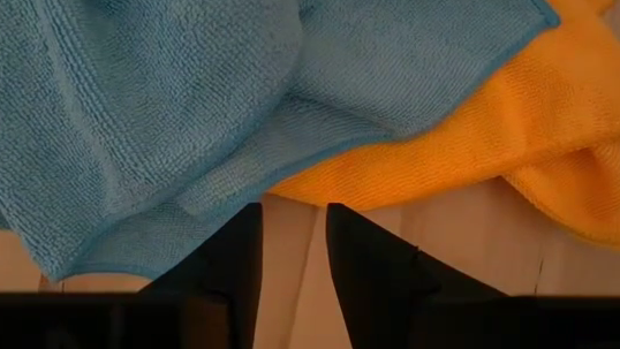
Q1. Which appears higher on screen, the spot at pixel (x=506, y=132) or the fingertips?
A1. The spot at pixel (x=506, y=132).

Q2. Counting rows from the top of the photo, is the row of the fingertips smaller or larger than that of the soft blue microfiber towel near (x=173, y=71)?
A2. Larger.

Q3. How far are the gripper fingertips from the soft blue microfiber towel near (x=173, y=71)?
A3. About 0.067 meters.

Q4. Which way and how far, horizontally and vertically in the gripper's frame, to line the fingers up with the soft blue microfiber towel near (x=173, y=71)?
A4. 0.042 meters left, 0.039 meters up.

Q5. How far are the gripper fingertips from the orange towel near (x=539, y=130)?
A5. About 0.150 meters.

